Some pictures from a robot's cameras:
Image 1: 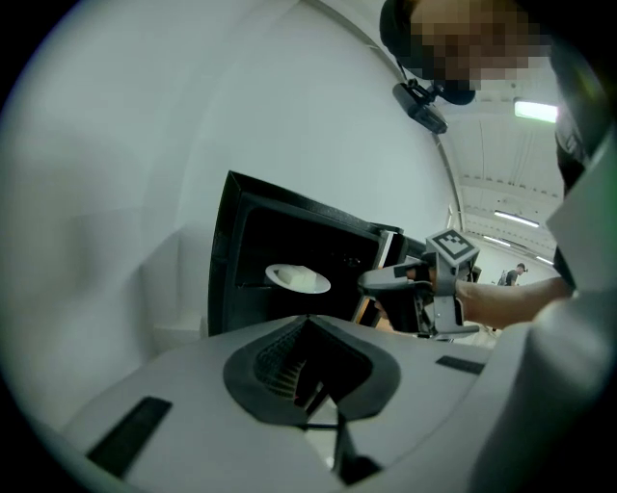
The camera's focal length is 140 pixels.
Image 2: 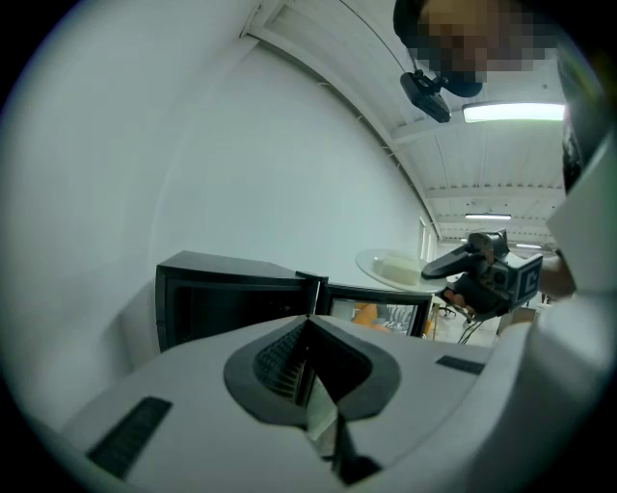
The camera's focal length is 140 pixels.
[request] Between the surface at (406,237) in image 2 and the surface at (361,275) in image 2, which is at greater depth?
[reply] The surface at (406,237) in image 2.
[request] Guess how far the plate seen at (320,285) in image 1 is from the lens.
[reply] Approximately 12.7 inches.
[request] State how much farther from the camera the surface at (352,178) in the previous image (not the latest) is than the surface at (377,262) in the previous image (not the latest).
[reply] Approximately 19.6 inches.
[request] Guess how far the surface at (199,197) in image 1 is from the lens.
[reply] Approximately 20.1 inches.
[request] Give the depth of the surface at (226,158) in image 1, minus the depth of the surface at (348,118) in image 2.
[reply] -25.3 inches.
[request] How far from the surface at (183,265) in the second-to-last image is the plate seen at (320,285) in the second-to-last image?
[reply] Approximately 25.1 inches.
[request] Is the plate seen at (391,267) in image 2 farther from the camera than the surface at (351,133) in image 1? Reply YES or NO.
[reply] NO.
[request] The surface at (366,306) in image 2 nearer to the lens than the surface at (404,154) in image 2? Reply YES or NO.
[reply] YES.
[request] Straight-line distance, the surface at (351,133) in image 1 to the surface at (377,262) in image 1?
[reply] Approximately 34.2 inches.
